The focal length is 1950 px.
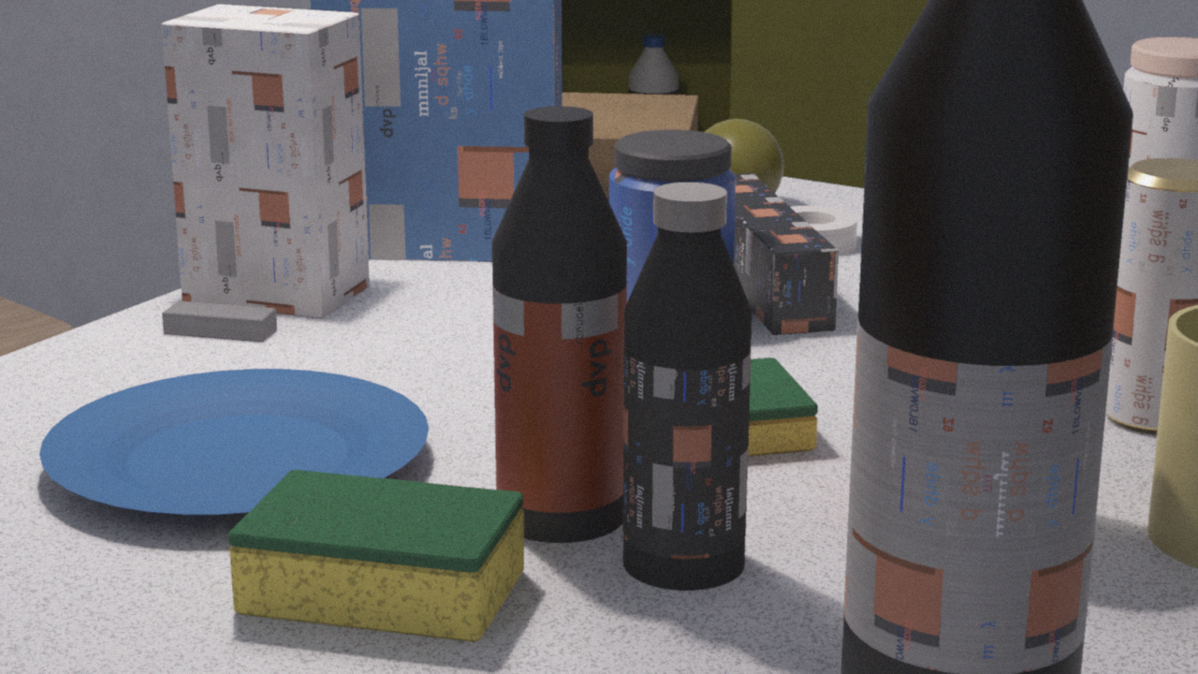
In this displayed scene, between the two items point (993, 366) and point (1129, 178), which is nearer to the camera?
point (993, 366)

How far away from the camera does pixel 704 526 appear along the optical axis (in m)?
0.821

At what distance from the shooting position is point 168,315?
1.136 m

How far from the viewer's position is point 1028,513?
0.662m

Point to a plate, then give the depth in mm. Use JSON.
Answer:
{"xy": [228, 438], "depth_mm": 980}

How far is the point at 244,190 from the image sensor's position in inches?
45.51

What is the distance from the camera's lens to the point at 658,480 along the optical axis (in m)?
0.816

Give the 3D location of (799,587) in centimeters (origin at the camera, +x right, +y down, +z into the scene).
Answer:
(8.6, 10.7, 83.3)

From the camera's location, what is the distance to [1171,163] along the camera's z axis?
984 mm

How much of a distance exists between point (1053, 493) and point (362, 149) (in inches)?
24.95

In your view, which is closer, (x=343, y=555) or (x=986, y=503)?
(x=986, y=503)

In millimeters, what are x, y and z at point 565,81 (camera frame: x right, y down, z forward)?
(-48, -371, 2838)

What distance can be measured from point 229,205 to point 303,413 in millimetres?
206

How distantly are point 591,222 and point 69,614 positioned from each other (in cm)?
27.3

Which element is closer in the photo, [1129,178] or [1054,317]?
[1054,317]

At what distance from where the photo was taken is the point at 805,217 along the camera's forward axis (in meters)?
1.325

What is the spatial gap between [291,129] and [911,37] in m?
0.561

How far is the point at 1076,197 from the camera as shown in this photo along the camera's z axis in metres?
0.628
